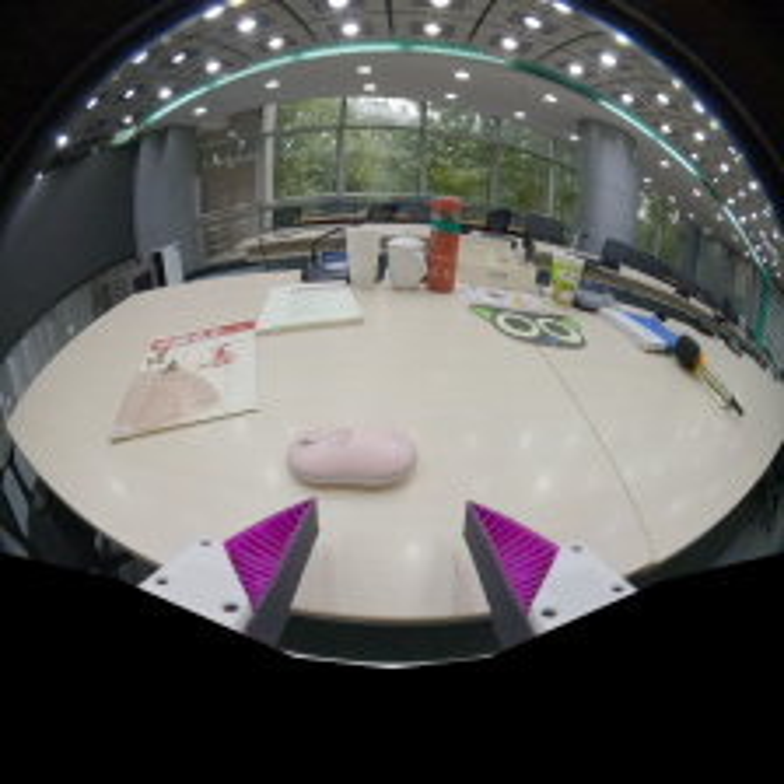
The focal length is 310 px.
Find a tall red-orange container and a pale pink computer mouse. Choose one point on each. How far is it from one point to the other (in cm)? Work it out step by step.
Tall red-orange container: pixel (446, 215), depth: about 56.8 cm
Pale pink computer mouse: pixel (365, 456), depth: about 23.0 cm
Difference across the image: about 44.4 cm
Depth difference = 56.8 - 23.0 = 33.8 cm
Straight-line distance = sqrt(difference across the image^2 + depth difference^2) = sqrt(44.4^2 + 33.8^2) = 55.8 cm
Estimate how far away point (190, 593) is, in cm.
6.0
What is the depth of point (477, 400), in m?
0.34
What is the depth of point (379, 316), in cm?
52.7
